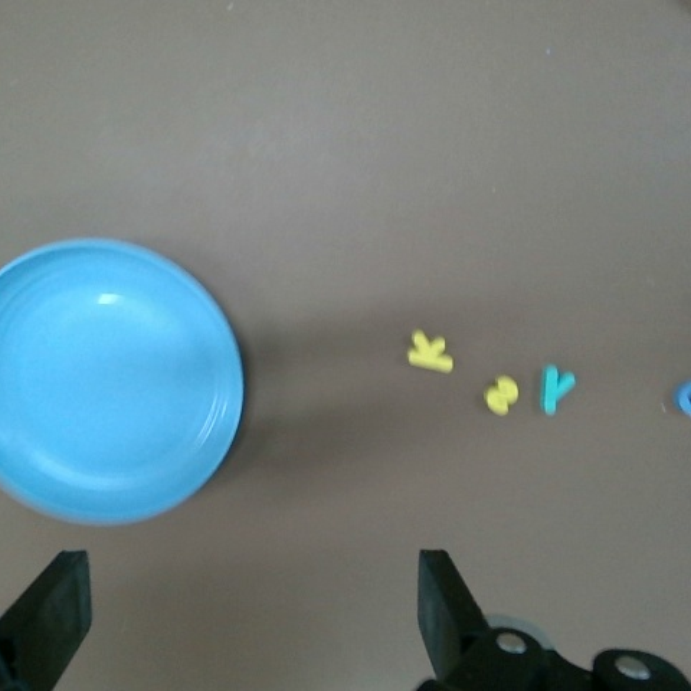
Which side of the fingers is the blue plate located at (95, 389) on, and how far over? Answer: left: 5.1 inches
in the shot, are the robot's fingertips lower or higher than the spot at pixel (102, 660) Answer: higher
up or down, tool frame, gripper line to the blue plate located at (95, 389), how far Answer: up: 0.6 inches
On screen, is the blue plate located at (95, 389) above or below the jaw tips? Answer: above
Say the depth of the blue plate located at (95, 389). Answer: 15.6 inches
